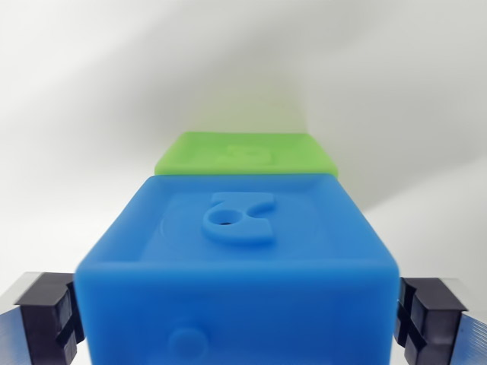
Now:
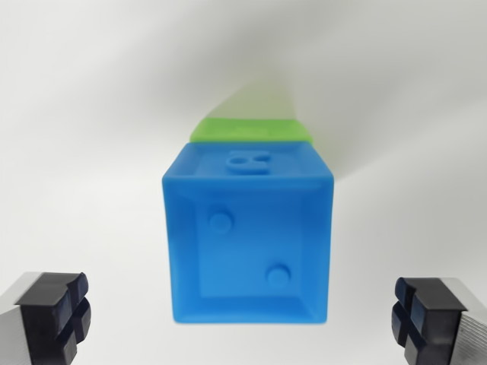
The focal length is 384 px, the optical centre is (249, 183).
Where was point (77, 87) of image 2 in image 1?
[9, 90]
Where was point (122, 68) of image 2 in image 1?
[69, 65]
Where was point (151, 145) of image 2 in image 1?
[112, 168]
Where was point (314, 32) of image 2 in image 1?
[333, 15]
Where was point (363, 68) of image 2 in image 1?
[399, 64]
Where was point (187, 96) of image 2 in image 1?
[160, 102]
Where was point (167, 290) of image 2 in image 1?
hidden
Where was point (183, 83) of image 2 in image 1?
[154, 85]
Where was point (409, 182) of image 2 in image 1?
[456, 215]
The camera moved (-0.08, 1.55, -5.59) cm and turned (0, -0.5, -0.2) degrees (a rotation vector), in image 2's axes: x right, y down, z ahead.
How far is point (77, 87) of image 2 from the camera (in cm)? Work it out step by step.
Same point in image 1: (9, 90)
Lens distortion: small
Without the rotation = (9, 90) rotated by (0, 0.5, 0.2) degrees = (14, 90)
Shift in x = 14 - 77 = -63 px
Pixels from centre = 14 - 249 = -235 px
Depth = (focal length * move right - pixels from centre * move ahead) / shift = (384 * (-0.08) - (-235) * (-5.59)) / (-63) = (-30.72 - 1313.65) / (-63) = -1344.37 / (-63) = 21.3 cm
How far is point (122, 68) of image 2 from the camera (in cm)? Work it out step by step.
Same point in image 1: (69, 65)
Lens distortion: small
Without the rotation = (69, 65) rotated by (0, 0.5, 0.2) degrees = (73, 65)
Shift in x = 73 - 122 = -49 px
Pixels from centre = 73 - 249 = -176 px
Depth = (focal length * move right - pixels from centre * move ahead) / shift = (384 * (-0.08) - (-176) * (-5.59)) / (-49) = (-30.72 - 983.84) / (-49) = -1014.56 / (-49) = 20.7 cm
